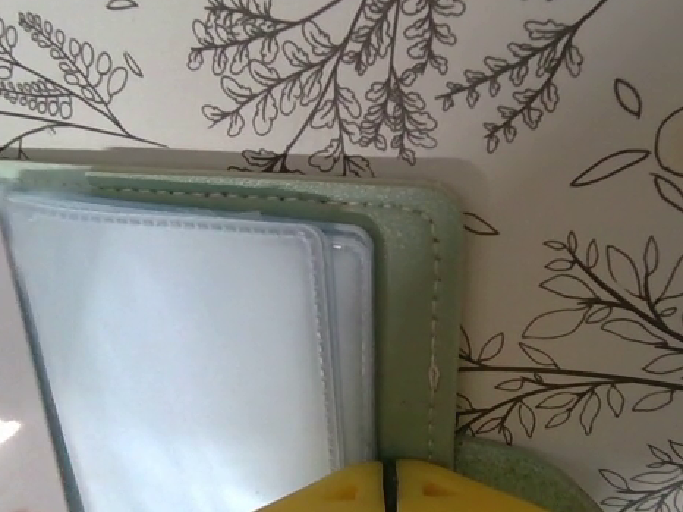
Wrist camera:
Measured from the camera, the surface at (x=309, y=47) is 76 millimeters away.
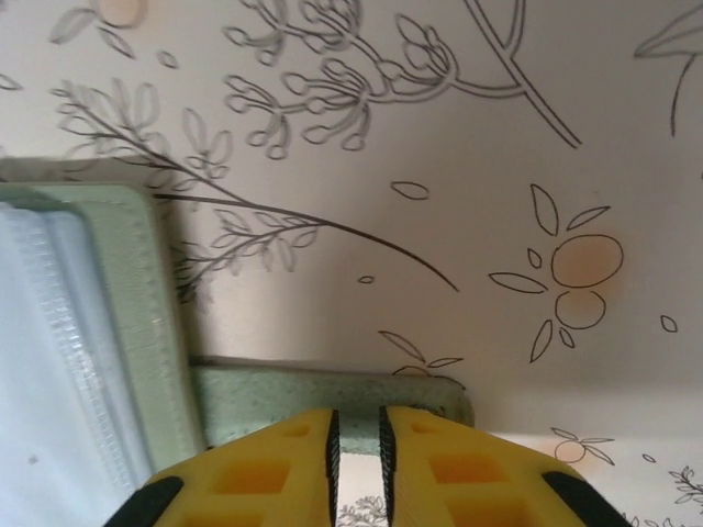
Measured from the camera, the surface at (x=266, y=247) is 85 millimeters away.
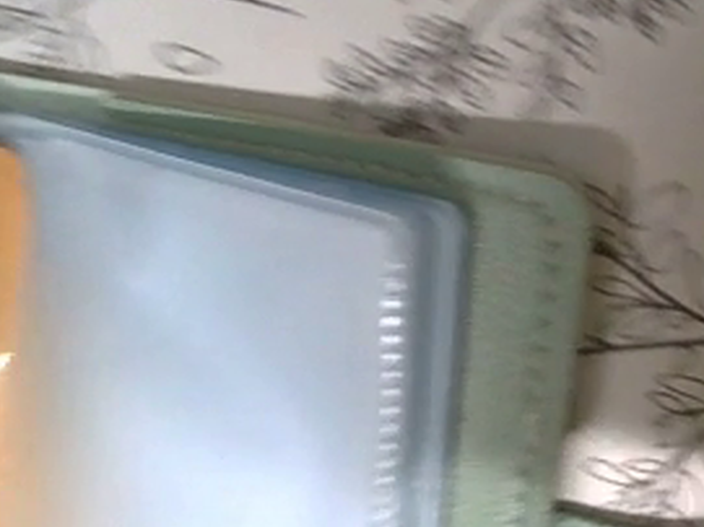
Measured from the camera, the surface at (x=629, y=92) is 99 millimeters away.
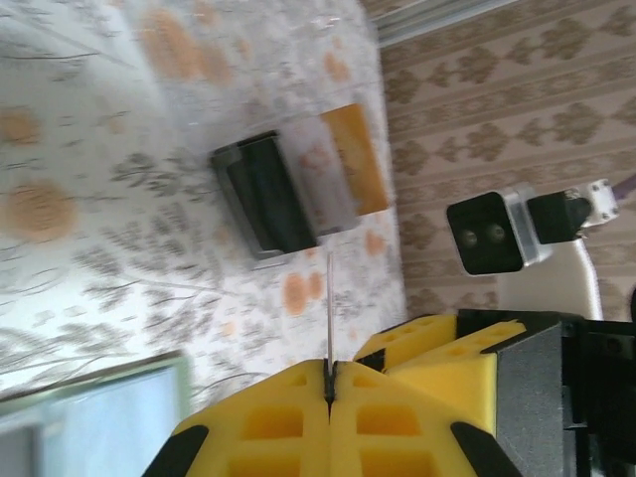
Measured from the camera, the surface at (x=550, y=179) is 619 millimeters away.
